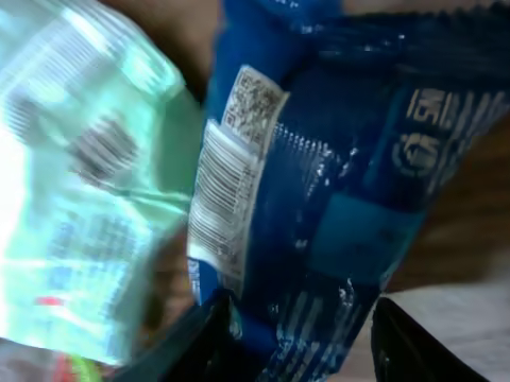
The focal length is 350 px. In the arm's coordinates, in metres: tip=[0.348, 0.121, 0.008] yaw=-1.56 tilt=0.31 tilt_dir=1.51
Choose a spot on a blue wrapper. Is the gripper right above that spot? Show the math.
Blue wrapper: at (278, 229)
Spot straight below the gripper: (297, 316)
Error right in the image: about -0.001 m
Error up in the image: about 0.034 m
Image right, in the arm's axes = (cos(yaw), sin(yaw)) = (cos(-1.56), sin(-1.56)) = (0.011, -1.000)
Image up, in the arm's axes = (-sin(yaw), cos(yaw)) = (1.000, 0.011)
Move = error right * image right + error up * image up = -0.001 * (0.011, -1.000) + 0.034 * (1.000, 0.011) = (0.034, 0.001) m
Goal = tip + move = (0.348, 0.121) + (0.034, 0.001) = (0.382, 0.122) m
Length of the move = sqrt(0.034^2 + 0.001^2) = 0.034 m
Lined up (within 0.02 m)? 0.034 >= 0.02, so no
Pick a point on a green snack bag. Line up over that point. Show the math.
Green snack bag: at (83, 117)
Spot straight below the gripper: (297, 316)
Error right in the image: about -0.049 m
Error up in the image: about 0.054 m
Image right, in the arm's axes = (cos(yaw), sin(yaw)) = (cos(-1.56), sin(-1.56)) = (0.011, -1.000)
Image up, in the arm's axes = (-sin(yaw), cos(yaw)) = (1.000, 0.011)
Move = error right * image right + error up * image up = -0.049 * (0.011, -1.000) + 0.054 * (1.000, 0.011) = (0.053, 0.050) m
Goal = tip + move = (0.348, 0.121) + (0.053, 0.050) = (0.401, 0.171) m
Length of the move = sqrt(0.053^2 + 0.050^2) = 0.073 m
Lined up to begin with (within 0.02 m)? 0.073 >= 0.02, so no
